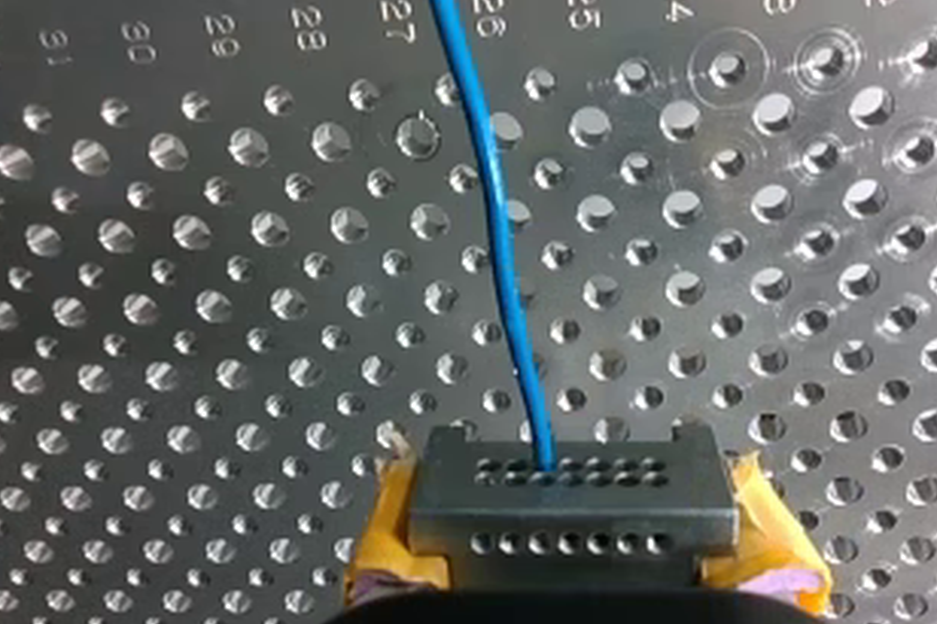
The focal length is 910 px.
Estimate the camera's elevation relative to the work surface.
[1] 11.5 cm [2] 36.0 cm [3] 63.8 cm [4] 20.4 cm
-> [4] 20.4 cm
